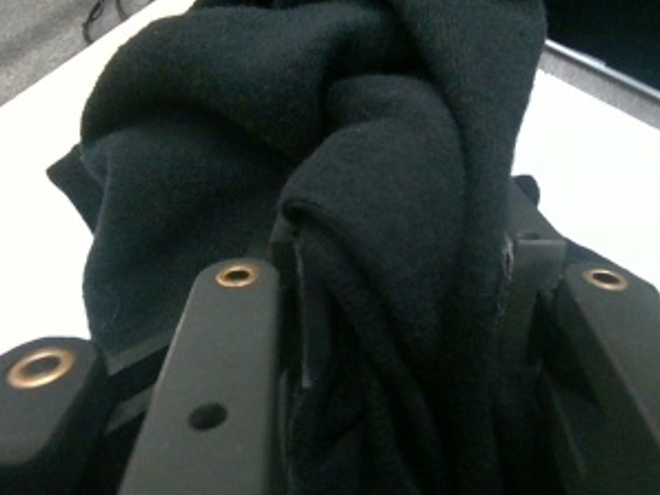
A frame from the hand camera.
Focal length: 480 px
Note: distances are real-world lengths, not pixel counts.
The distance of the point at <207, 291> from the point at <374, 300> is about 25mm.
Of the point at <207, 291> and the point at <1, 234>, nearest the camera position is the point at <207, 291>.
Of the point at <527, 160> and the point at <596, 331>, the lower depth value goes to the point at <596, 331>.
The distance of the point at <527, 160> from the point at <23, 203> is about 402mm.
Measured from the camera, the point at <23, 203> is 386mm away.
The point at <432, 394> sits 80mm from the camera.
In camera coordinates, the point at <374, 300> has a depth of 76mm.
